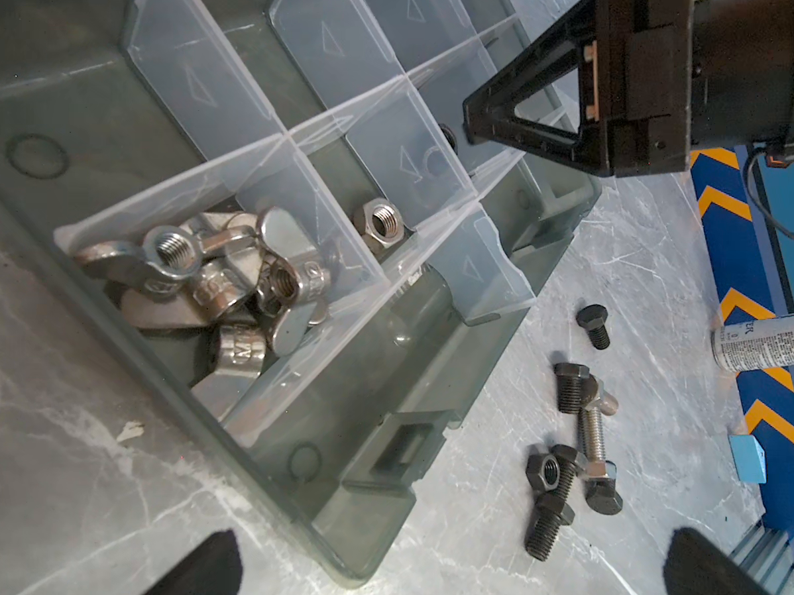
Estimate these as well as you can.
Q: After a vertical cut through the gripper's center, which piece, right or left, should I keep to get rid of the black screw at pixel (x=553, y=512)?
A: left
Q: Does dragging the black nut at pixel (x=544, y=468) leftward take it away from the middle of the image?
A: no
